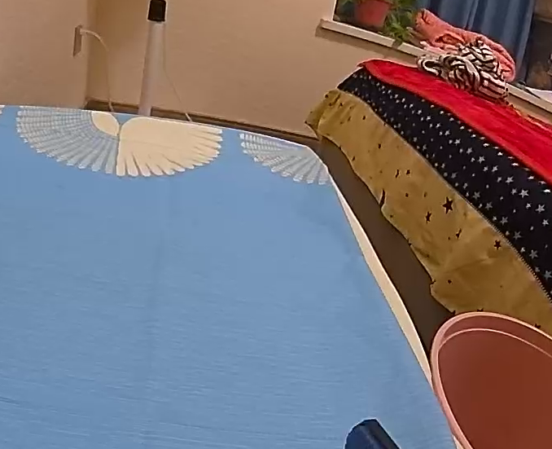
How far back from the lens is pixel (55, 77) (mm)? Number only. 1081
If I'm looking through this camera, how far away is the blue tablecloth at pixel (82, 363) (mm)? Number only. 274
Check if pixel (409, 397) is closer to camera than pixel (538, 57). Write 1 for yes and 0 for no. 1
Where along the depth axis is pixel (15, 3), counting from the camera (mm)? Number only. 667
Could you estimate how far pixel (536, 95) is from the camera (mm)? Number only. 1975
Next: depth of pixel (105, 37) minus depth of pixel (382, 319). Answer in mm. Number only. 1119
Tell me how far it is between the blue tablecloth at pixel (82, 363) and pixel (15, 3). Answer in mm. Number only. 658
Estimate the real-world distance between pixel (538, 57) and pixel (105, 37). Answer in mm. Number only. 2187
